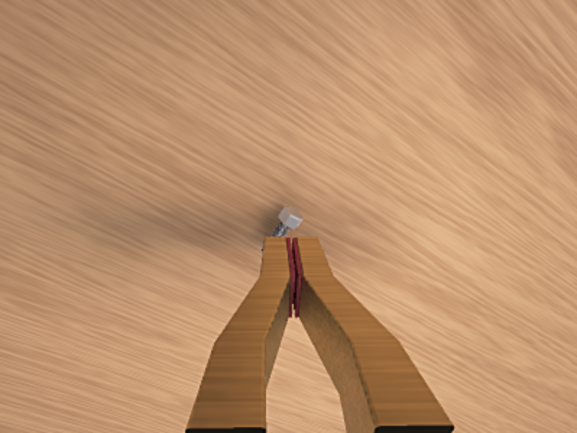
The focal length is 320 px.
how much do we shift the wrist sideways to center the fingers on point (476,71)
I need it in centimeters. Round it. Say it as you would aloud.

Seven centimetres to the right

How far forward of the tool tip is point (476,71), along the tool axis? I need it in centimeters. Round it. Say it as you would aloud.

Two centimetres

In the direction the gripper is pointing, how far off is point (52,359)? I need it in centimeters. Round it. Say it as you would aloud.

Two centimetres

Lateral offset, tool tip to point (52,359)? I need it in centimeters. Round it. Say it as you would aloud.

Fourteen centimetres to the left

